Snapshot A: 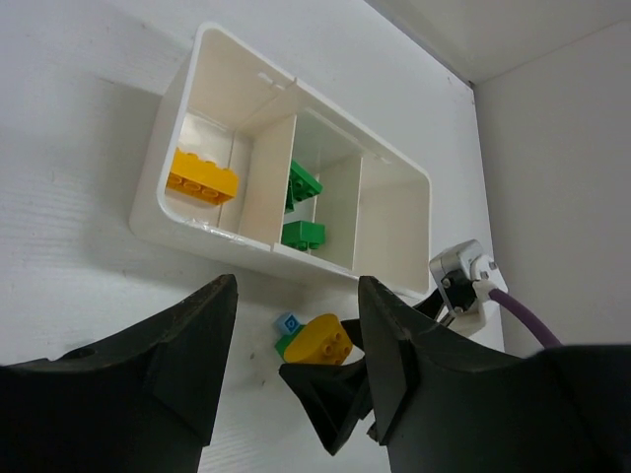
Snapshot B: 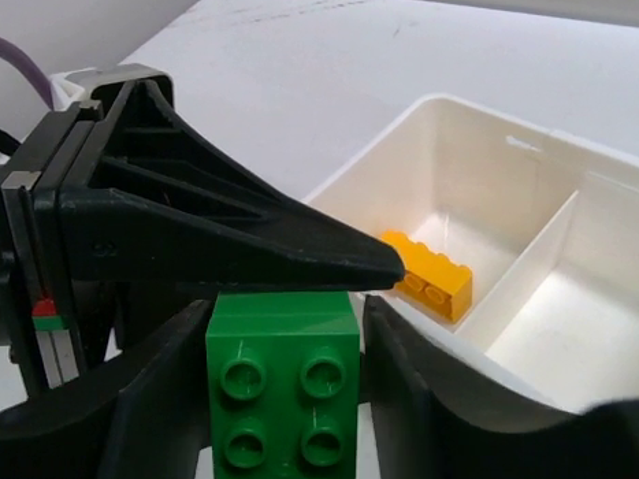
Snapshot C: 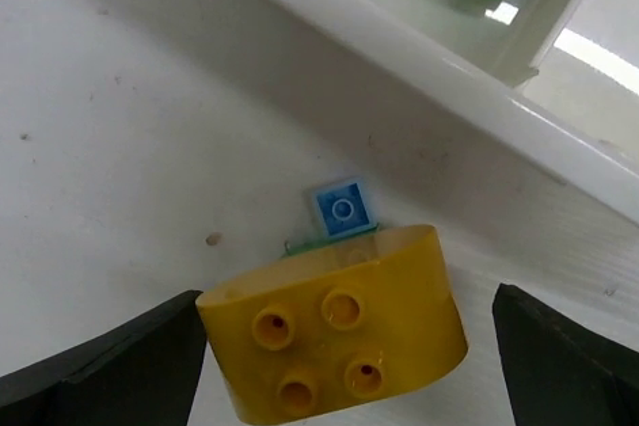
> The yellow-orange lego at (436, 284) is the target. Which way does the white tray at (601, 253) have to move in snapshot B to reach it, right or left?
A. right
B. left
B. left
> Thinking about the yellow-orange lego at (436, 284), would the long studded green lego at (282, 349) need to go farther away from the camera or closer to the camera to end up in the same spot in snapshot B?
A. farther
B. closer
A. farther
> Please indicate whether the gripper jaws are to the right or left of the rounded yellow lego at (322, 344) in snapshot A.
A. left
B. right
A. left
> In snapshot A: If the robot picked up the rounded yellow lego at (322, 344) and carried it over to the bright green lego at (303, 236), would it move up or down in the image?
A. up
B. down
A. up
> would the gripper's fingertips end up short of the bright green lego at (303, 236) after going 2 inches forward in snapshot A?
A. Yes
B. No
A. Yes
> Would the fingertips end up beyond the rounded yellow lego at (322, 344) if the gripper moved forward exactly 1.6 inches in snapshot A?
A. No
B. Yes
A. No
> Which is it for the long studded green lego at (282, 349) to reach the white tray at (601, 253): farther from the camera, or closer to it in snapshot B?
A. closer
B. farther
B. farther
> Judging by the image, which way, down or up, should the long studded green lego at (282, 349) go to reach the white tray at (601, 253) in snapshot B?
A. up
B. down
A. up
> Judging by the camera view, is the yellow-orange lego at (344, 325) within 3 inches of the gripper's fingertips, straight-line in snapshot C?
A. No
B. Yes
B. Yes
